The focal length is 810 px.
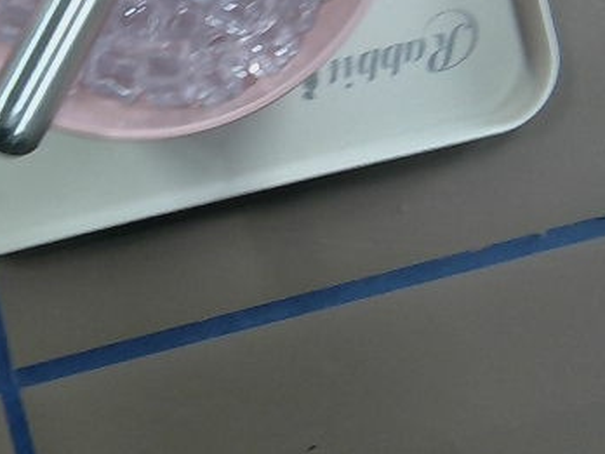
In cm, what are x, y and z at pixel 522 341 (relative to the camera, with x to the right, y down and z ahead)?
(10.5, 5.4, 41.2)

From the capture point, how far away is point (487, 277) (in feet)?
1.340

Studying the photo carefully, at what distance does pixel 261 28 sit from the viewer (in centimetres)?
32.6

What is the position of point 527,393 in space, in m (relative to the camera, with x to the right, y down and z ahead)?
(0.107, 0.079, 0.414)

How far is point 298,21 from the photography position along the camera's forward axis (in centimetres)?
32.4

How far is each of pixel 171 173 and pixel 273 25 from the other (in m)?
0.099

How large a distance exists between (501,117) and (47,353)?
0.248m

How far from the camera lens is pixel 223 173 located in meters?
0.390

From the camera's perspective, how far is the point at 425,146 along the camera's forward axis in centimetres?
39.0

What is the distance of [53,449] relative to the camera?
0.396 meters

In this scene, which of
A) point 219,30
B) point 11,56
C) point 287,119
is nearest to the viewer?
point 11,56

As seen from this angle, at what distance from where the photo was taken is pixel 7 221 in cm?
38.3

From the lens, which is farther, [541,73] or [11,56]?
[541,73]

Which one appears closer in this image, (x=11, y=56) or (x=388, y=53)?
(x=11, y=56)

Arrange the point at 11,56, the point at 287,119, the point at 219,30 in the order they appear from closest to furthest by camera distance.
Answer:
the point at 11,56, the point at 219,30, the point at 287,119

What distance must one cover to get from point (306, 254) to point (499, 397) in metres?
0.115

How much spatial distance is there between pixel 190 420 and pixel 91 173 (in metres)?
0.130

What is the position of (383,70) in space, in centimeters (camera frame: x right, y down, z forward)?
(3.9, -7.6, 39.5)

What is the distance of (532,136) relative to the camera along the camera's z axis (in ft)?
1.331

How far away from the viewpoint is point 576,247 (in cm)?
41.1

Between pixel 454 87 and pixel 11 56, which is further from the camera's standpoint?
pixel 454 87

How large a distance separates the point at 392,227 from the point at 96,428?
0.175 meters

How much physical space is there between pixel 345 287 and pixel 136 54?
0.155 m
